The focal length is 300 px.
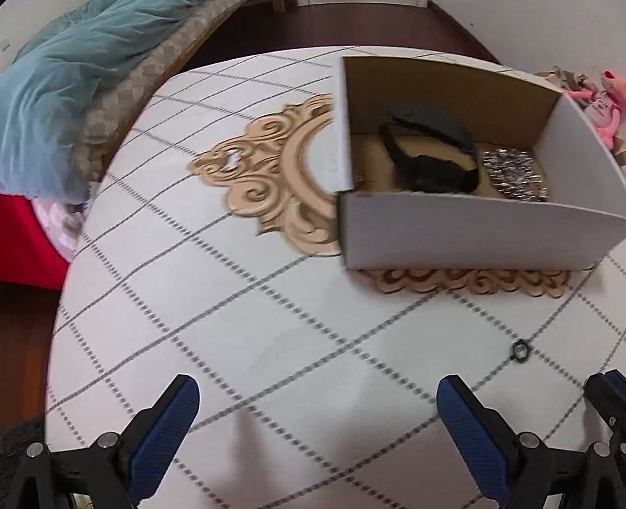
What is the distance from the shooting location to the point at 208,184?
8.39 inches

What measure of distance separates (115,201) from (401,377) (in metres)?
0.262

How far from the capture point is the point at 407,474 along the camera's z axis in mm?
114

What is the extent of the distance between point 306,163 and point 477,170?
0.385 ft

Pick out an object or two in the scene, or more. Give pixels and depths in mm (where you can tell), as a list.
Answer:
- blue quilt (61, 82)
- silver chain (513, 175)
- open cardboard box (484, 238): 126 mm
- black band (430, 155)

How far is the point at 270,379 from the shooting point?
0.145 meters

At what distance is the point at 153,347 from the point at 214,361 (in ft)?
0.146

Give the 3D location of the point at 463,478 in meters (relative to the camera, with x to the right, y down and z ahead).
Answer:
(0.079, 0.113, 0.108)

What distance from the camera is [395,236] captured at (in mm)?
129

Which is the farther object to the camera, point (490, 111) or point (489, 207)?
point (490, 111)

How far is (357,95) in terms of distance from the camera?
0.607 ft

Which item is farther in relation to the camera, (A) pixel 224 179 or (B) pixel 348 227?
(A) pixel 224 179

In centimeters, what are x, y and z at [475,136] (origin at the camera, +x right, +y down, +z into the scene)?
(12.8, -9.8, 20.1)

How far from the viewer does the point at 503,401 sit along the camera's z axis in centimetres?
12.3

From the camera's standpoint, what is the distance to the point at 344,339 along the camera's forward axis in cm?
15.1

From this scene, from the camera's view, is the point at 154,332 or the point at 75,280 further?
the point at 75,280

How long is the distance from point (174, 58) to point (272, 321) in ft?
2.021

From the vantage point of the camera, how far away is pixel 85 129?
0.313 metres
